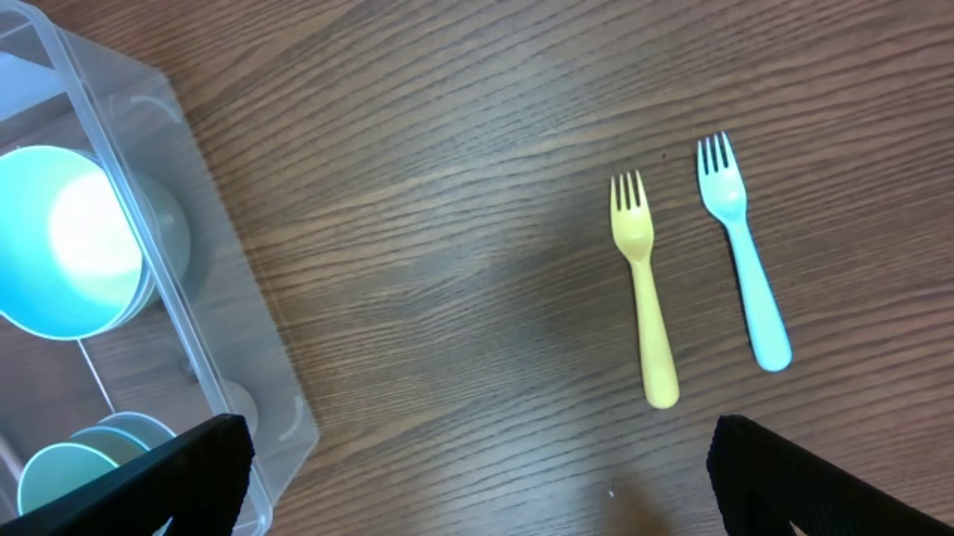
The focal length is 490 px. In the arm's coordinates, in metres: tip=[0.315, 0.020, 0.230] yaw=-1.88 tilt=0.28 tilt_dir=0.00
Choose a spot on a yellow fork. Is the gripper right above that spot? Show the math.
Yellow fork: at (631, 218)
Spot straight below the gripper: (505, 262)
Error right in the image ≈ 0.080 m
Error up in the image ≈ 0.032 m
Image right, in the arm's axes = (cos(yaw), sin(yaw)) = (cos(-1.88), sin(-1.88)) = (-0.304, -0.953)
Image up, in the arm's axes = (-sin(yaw), cos(yaw)) = (0.953, -0.304)
Move = error right × image right + error up × image up = 0.080 × (-0.304, -0.953) + 0.032 × (0.953, -0.304) = (0.006, -0.086) m
Goal = tip + move = (0.315, 0.020) + (0.006, -0.086) = (0.321, -0.066) m
Distance to move = √(0.006² + (-0.086)²) = 0.086 m
Lined up (within 0.02 m)? 0.086 ≥ 0.02, so no
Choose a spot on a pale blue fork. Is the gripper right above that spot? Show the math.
Pale blue fork: at (720, 176)
Spot straight below the gripper: (505, 262)
Error right in the image ≈ 0.133 m
Error up in the image ≈ 0.058 m
Image right, in the arm's axes = (cos(yaw), sin(yaw)) = (cos(-1.88), sin(-1.88)) = (-0.304, -0.953)
Image up, in the arm's axes = (-sin(yaw), cos(yaw)) = (0.953, -0.304)
Move = error right × image right + error up × image up = 0.133 × (-0.304, -0.953) + 0.058 × (0.953, -0.304) = (0.015, -0.144) m
Goal = tip + move = (0.315, 0.020) + (0.015, -0.144) = (0.330, -0.124) m
Distance to move = √(0.015² + (-0.144)²) = 0.145 m
Lined up (within 0.02 m)? 0.145 ≥ 0.02, so no
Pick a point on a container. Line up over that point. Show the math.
Container: at (87, 101)
Spot straight below the gripper: (505, 262)
Error right in the image ≈ -0.212 m
Error up in the image ≈ 0.092 m
Image right, in the arm's axes = (cos(yaw), sin(yaw)) = (cos(-1.88), sin(-1.88)) = (-0.304, -0.953)
Image up, in the arm's axes = (-sin(yaw), cos(yaw)) = (0.953, -0.304)
Move = error right × image right + error up × image up = -0.212 × (-0.304, -0.953) + 0.092 × (0.953, -0.304) = (0.152, 0.174) m
Goal = tip + move = (0.315, 0.020) + (0.152, 0.174) = (0.467, 0.194) m
Distance to move = √(0.152² + 0.174²) = 0.231 m
Lined up to begin with (within 0.02 m)? 0.231 ≥ 0.02, so no
